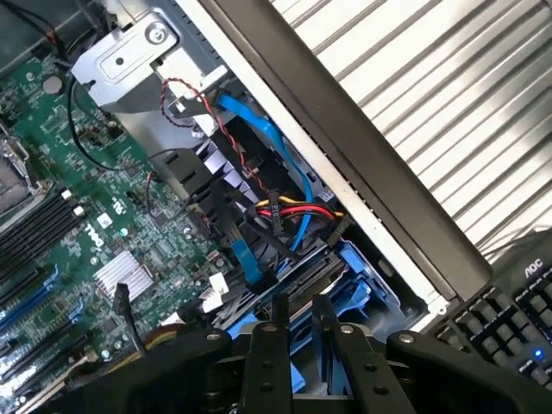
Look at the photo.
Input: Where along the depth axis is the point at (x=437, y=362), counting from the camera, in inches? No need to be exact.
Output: 4 in
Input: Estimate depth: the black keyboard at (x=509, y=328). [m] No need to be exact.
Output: 0.33 m
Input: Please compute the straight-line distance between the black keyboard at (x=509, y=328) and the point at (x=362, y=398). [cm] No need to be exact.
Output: 34 cm
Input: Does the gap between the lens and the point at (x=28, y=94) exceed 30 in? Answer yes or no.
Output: no
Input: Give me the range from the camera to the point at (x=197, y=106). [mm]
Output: 230 mm
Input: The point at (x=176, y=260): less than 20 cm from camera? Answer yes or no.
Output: no
